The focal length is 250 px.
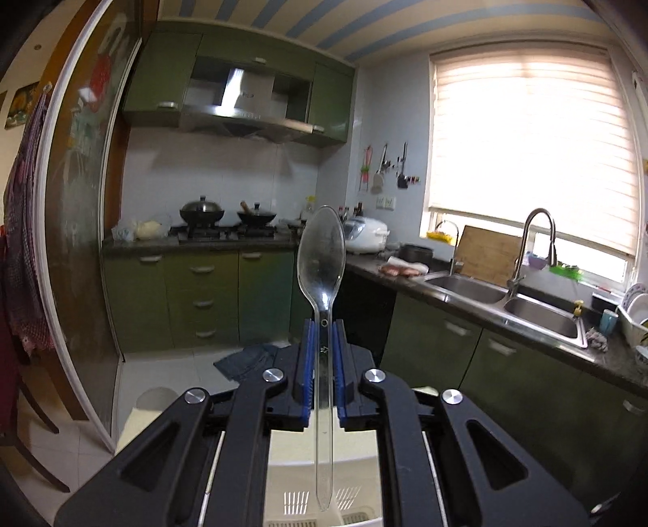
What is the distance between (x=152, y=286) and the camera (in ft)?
4.033

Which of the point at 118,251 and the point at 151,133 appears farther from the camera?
the point at 151,133

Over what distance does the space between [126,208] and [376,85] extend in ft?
7.339

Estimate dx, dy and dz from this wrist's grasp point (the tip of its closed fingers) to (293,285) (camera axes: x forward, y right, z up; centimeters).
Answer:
(162.7, -20.3, -10.5)

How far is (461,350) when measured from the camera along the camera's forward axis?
74.6 centimetres

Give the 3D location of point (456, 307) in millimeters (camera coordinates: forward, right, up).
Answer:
(764, 463, -144)

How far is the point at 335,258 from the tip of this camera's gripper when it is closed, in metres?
0.040

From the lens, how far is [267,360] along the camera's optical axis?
162.9 centimetres

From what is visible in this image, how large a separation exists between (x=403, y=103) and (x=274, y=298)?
172.3cm

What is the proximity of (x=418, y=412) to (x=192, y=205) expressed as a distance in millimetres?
1685

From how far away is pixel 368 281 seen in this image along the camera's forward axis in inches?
44.65

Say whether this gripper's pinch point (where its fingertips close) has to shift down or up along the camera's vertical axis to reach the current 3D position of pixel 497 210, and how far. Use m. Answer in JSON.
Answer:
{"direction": "up", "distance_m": 0.343}

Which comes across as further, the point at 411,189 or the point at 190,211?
the point at 411,189

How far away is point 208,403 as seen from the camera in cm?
6.4

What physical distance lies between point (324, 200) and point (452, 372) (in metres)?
1.788

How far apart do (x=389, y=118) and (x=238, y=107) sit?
1.125m

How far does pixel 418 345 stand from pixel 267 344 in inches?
48.68

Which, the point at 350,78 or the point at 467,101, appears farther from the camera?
the point at 350,78

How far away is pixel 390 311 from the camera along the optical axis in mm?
1033

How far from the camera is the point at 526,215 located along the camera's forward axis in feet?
3.146

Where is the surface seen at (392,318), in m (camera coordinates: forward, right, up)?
(1.026, 0.301, -0.224)

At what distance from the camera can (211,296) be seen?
1.460 m

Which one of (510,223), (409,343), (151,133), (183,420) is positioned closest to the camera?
(183,420)

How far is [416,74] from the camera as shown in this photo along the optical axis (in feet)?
4.416

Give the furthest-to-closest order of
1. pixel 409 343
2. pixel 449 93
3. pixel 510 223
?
1. pixel 449 93
2. pixel 510 223
3. pixel 409 343

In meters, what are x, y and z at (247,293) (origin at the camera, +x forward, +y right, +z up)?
(1.601, -0.497, -0.180)

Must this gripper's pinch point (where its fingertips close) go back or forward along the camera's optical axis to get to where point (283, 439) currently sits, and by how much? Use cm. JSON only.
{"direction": "forward", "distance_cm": 18.7}
